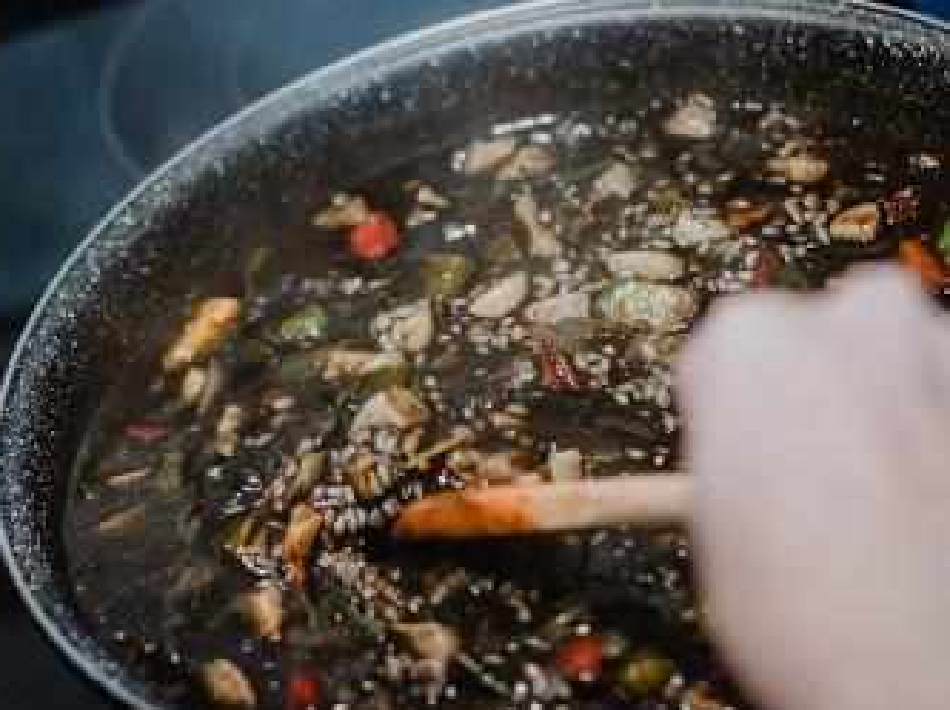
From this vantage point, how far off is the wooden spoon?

Roughly 82.1 cm

